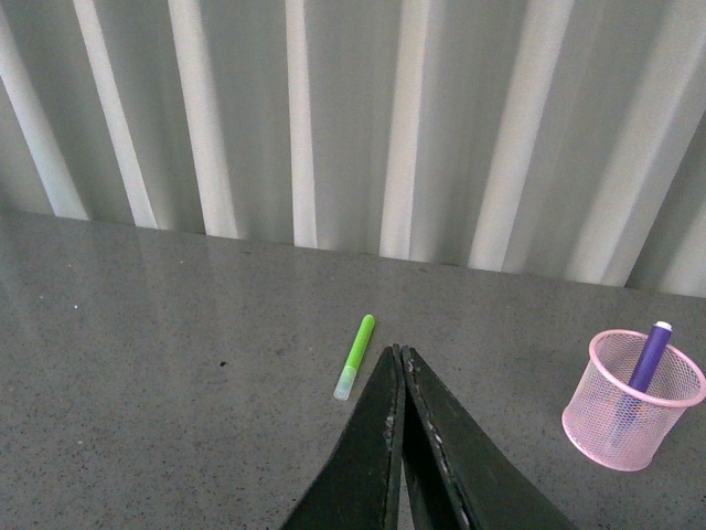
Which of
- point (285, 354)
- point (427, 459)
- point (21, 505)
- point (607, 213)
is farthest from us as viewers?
point (607, 213)

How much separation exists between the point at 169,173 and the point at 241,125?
0.168 meters

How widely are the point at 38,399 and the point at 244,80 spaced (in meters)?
0.469

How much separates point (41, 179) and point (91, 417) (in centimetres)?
52.4

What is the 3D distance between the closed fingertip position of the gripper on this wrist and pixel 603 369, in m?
0.342

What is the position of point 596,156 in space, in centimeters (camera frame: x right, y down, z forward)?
(33.7, -15.9, 60.5)

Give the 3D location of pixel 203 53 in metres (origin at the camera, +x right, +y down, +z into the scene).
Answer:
(-0.198, -0.288, 0.578)

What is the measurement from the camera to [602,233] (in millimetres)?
638

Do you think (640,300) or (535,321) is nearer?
(535,321)

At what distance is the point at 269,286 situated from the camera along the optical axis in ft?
2.044

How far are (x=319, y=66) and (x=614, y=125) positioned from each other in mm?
395

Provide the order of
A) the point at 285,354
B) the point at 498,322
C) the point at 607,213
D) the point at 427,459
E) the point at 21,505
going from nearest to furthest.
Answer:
the point at 427,459, the point at 21,505, the point at 285,354, the point at 498,322, the point at 607,213

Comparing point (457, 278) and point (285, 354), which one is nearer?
point (285, 354)

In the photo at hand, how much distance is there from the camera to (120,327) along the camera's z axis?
0.532 m

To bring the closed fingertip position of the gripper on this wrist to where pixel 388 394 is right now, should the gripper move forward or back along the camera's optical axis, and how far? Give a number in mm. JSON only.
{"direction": "back", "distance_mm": 21}

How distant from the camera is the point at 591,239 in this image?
65.5cm

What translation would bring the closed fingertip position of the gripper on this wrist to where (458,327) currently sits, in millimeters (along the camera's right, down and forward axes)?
(125, 50, 461)

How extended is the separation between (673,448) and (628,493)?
8.4 centimetres

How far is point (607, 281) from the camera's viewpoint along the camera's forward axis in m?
0.670

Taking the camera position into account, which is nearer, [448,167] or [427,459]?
[427,459]

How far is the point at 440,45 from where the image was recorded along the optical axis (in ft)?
1.723

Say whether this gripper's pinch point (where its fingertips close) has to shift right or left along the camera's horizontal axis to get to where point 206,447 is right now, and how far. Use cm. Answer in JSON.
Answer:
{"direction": "left", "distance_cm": 14.1}

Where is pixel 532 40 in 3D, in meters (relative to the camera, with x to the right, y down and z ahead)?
(0.210, -0.271, 0.512)

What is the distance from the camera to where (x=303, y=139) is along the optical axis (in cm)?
61.5

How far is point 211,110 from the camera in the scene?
2.045 feet

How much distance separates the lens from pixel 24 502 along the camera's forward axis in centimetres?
34.5

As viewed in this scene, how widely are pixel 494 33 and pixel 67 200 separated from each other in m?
0.723
